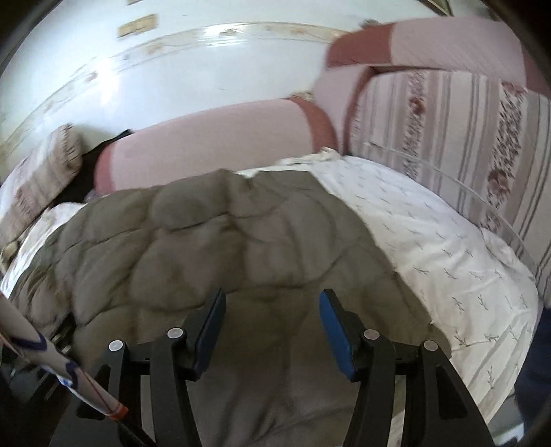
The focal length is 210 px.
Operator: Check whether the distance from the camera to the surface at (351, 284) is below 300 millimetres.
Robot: yes
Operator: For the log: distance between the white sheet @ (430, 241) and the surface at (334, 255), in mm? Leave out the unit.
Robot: 241
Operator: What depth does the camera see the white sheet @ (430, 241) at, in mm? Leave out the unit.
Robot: 282
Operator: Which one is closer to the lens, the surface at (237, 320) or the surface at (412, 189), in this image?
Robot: surface at (237, 320)
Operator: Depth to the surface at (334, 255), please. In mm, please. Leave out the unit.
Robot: 172
